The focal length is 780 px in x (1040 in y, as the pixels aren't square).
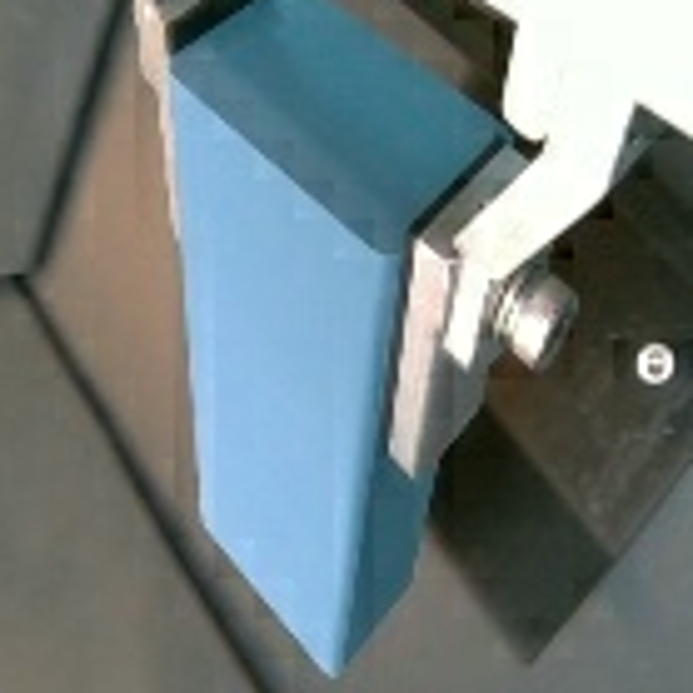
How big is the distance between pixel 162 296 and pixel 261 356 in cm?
24.6

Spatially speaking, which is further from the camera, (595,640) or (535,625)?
(595,640)

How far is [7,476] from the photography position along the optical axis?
1.267ft

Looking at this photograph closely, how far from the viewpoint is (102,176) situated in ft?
1.295

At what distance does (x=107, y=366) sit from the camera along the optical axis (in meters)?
0.401

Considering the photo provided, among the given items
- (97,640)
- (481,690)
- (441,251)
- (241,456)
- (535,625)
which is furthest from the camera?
(97,640)

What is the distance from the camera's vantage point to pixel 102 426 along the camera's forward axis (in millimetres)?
400

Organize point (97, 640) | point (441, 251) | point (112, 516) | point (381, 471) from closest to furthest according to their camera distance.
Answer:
1. point (441, 251)
2. point (381, 471)
3. point (97, 640)
4. point (112, 516)

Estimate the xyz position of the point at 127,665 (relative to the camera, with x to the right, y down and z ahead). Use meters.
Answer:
(-0.102, 0.112, 0.347)

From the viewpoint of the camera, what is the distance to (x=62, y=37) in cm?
37.8

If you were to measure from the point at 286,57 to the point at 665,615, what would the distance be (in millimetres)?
197

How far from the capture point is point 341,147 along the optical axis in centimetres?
12.3

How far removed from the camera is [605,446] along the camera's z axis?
25.9 centimetres

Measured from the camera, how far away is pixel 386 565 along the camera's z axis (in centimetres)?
17.0

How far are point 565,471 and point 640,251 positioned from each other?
58 mm

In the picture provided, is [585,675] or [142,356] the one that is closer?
[585,675]

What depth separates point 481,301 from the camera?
0.110m

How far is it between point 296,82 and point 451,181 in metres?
0.029

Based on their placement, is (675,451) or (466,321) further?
(675,451)

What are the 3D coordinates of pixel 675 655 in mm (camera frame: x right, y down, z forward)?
(107, 76, 256)

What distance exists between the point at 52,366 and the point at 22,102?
103mm

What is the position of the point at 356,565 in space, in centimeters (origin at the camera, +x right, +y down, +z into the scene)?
(0.2, 3.4, 15.7)

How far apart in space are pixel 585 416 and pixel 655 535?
0.037 metres
